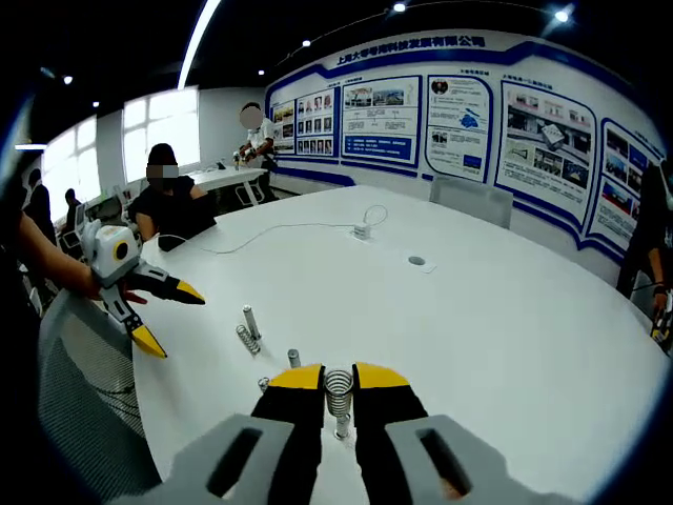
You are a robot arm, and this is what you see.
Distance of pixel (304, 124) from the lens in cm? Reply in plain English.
About 312.0 cm from the camera.

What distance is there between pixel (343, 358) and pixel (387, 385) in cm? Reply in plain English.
The distance is about 20.8 cm.

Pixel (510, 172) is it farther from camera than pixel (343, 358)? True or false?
True

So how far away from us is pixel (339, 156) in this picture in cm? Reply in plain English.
I'd say 286.1 cm.

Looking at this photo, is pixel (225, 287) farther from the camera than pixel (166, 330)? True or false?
True

